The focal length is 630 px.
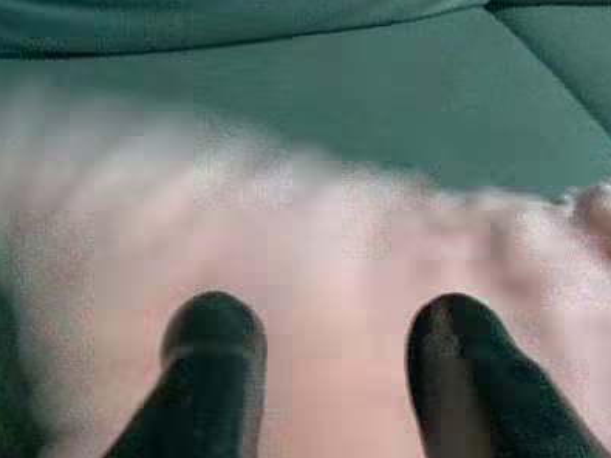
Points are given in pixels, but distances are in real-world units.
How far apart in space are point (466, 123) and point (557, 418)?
40.7 centimetres

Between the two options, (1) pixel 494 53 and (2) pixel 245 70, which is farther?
(1) pixel 494 53

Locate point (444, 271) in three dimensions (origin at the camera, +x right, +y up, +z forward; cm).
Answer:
(5.0, -1.6, 23.1)

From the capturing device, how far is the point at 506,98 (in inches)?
19.25

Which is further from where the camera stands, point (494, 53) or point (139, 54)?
point (494, 53)

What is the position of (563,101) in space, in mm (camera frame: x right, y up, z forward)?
(202, 99, 509)

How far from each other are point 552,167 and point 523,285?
237 millimetres

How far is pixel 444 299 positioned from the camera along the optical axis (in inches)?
3.99

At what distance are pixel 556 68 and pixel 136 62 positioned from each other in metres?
0.345

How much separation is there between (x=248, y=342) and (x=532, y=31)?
0.568 metres

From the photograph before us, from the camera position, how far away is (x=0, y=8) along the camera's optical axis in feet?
1.274

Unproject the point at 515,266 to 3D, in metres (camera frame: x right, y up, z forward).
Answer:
(0.078, -0.014, 0.237)

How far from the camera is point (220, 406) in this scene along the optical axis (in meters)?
0.069

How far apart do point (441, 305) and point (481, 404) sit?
29 mm

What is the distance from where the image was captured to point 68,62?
41.4 centimetres

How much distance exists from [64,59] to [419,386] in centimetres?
38.6

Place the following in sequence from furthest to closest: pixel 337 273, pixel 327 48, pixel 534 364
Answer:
pixel 327 48, pixel 337 273, pixel 534 364

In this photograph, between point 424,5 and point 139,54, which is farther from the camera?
point 424,5

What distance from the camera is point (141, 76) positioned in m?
0.418

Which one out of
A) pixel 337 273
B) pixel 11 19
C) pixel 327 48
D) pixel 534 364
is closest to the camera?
pixel 534 364

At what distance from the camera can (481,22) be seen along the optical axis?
22.26 inches

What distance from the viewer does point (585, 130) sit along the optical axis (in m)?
0.487

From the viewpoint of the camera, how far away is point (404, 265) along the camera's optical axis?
0.759 feet
